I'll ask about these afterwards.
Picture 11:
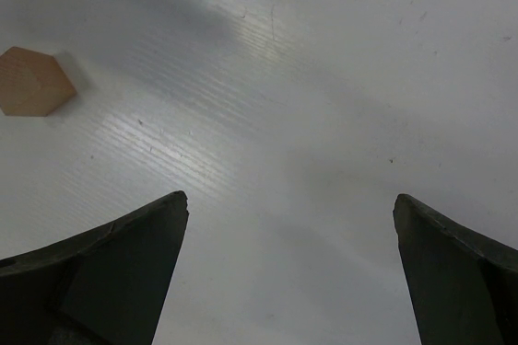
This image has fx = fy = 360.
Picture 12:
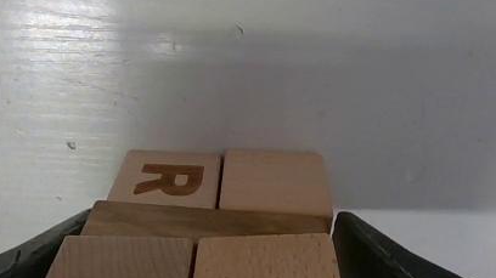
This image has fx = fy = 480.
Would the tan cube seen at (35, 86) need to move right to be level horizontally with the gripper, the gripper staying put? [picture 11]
Yes.
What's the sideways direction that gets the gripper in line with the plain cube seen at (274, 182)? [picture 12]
Right.
